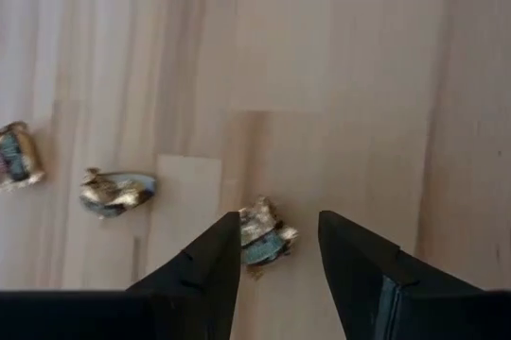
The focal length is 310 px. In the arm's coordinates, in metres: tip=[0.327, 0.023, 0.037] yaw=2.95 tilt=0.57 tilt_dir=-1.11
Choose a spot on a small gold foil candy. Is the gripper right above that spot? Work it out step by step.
Small gold foil candy: pixel (5, 152)
Where the gripper would land: (299, 220)
Offset right in the picture ≈ -0.195 m
Offset up in the picture ≈ 0.042 m
Picture right, in the arm's axes = (cos(yaw), sin(yaw)) = (cos(2.95), sin(2.95)) = (-0.982, 0.190)
Picture up, in the arm's axes = (-sin(yaw), cos(yaw)) = (-0.190, -0.982)
Move = offset right × picture right + offset up × picture up = -0.195 × (-0.982, 0.190) + 0.042 × (-0.190, -0.982) = (0.184, -0.078) m
New position = tip + move = (0.327, 0.023) + (0.184, -0.078) = (0.511, -0.055) m
Length of the move = √(0.184² + (-0.078)²) = 0.200 m
Lined up (within 0.02 m)? 0.200 ≥ 0.02, so no
